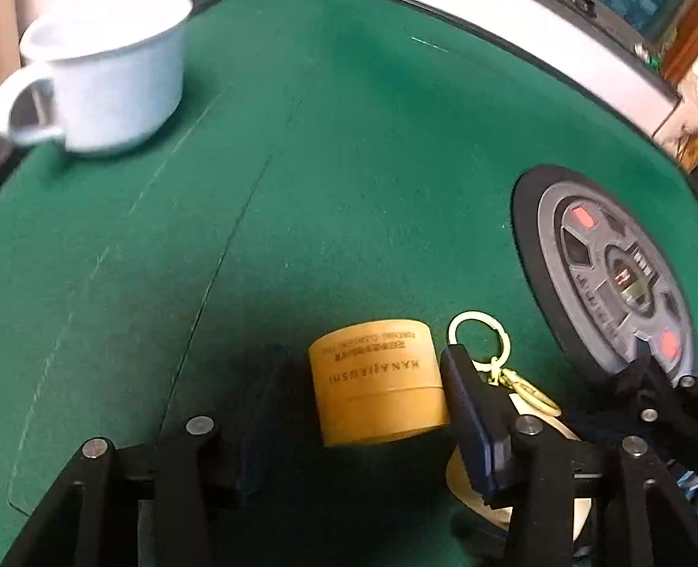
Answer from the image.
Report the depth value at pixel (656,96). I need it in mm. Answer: The camera is 944 mm from pixel (656,96).
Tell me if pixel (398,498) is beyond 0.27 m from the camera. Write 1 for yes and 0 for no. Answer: 0
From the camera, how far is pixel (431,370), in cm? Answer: I'd say 9.9 cm.
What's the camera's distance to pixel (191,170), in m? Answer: It's roughly 0.155 m from the lens.
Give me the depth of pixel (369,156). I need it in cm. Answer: About 19.5 cm.
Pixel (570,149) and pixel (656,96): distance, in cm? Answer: Straight line: 130.7 cm.
